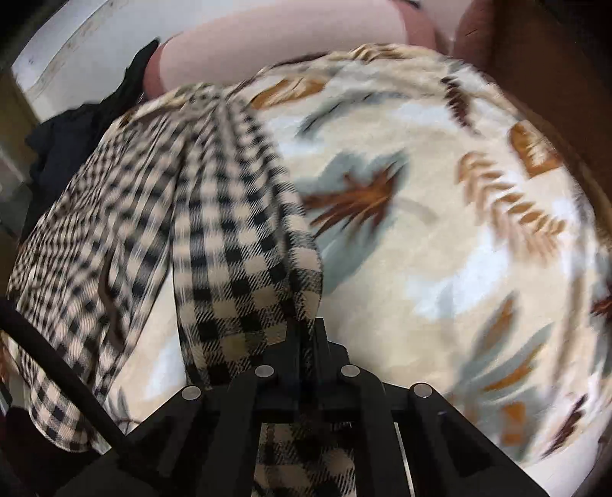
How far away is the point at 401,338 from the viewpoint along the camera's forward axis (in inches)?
4.88

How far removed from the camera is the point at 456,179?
0.17m

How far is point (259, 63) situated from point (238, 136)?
1.199ft

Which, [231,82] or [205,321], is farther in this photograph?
[231,82]

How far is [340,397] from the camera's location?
0.07 metres

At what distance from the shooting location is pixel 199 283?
14.5cm

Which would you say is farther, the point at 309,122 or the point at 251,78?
the point at 251,78

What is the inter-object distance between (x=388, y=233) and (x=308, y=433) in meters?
0.14

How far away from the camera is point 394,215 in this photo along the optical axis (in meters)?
0.17

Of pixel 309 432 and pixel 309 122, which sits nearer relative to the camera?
pixel 309 432

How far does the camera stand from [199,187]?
0.635 ft

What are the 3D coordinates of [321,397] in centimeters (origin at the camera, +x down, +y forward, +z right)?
(4.3, 6.6, 0.6)

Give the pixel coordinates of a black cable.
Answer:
(57, 363)

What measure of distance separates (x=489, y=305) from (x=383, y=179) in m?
0.14

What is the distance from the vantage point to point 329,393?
0.220 feet

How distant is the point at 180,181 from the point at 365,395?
23.6 centimetres

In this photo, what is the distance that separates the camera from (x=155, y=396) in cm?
12.6

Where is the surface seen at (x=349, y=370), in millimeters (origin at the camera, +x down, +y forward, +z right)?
(38, 75, 16)
